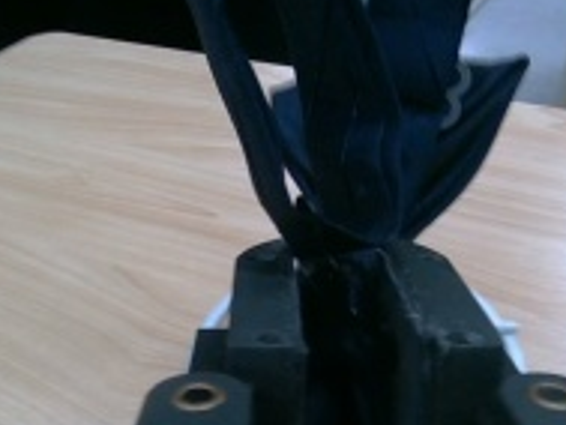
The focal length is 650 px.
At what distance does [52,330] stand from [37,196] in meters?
0.118

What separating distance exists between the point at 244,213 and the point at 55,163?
0.140m

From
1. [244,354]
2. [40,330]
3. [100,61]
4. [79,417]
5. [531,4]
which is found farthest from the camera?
[531,4]

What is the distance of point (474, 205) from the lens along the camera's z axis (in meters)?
0.352

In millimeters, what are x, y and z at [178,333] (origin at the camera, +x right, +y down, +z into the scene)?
(-47, 55, 289)

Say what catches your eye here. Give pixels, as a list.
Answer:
- cloth [357,100]

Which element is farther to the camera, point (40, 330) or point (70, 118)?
point (70, 118)

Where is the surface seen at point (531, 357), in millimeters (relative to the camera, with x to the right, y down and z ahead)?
(103, 60, 265)

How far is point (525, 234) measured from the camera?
1.081ft

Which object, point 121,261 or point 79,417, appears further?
point 121,261

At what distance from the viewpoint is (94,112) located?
472 millimetres

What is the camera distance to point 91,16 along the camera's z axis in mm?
1410

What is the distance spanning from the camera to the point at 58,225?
36.3cm

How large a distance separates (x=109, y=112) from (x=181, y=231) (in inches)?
6.34

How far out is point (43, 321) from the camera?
302 millimetres

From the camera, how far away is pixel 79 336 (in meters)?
0.292

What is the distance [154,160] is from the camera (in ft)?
1.354

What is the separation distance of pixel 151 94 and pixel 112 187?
0.122 metres
